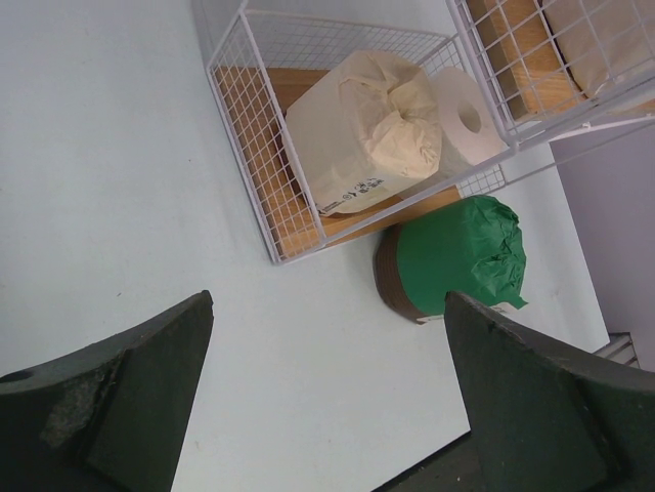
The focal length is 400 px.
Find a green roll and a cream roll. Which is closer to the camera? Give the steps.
Green roll: at (455, 257), depth ~ 35.6 cm
Cream roll: at (363, 134), depth ~ 28.8 cm
Compare the depths: 28.8 < 35.6
Closer: cream roll
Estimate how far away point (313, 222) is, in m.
0.39
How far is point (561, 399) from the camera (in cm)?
7.3
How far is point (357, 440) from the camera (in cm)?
37.3
